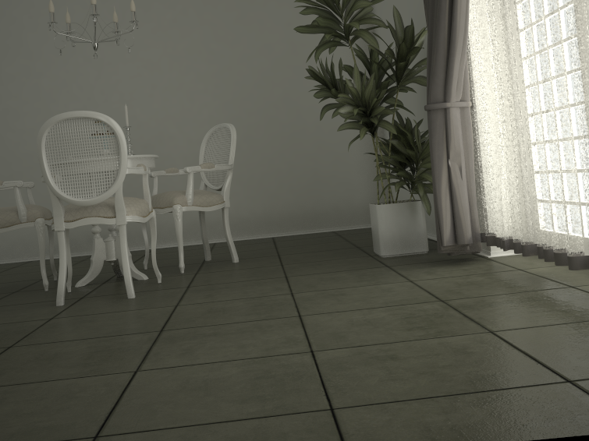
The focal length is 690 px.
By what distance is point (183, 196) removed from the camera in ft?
15.9

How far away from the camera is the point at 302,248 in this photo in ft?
18.7

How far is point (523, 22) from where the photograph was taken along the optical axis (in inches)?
122

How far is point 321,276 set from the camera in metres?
4.08

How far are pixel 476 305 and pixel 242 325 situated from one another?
0.96 metres

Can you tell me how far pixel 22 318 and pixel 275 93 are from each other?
408 cm

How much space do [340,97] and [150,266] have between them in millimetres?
2017

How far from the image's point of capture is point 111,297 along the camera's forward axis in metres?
4.03

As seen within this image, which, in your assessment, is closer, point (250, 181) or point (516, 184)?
point (516, 184)

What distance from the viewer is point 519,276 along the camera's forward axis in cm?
342

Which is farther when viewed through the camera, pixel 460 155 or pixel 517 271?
pixel 460 155

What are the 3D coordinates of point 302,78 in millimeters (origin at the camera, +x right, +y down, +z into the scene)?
(81, -1479, 7065)

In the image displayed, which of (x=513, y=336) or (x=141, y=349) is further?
(x=141, y=349)

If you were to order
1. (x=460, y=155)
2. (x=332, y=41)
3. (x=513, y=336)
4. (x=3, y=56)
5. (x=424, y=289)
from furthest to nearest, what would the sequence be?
(x=3, y=56)
(x=332, y=41)
(x=460, y=155)
(x=424, y=289)
(x=513, y=336)

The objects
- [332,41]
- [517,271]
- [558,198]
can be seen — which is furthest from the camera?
[332,41]

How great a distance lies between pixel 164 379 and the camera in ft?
7.27

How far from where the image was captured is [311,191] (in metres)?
7.14

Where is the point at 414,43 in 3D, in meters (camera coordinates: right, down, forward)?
(0.78, -1.15, 4.37)

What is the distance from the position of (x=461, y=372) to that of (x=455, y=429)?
1.38ft

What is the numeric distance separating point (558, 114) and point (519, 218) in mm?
707

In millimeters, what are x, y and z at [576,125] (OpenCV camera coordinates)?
(1171, -392, 2826)

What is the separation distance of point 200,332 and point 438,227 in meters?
1.73

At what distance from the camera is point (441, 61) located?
380cm
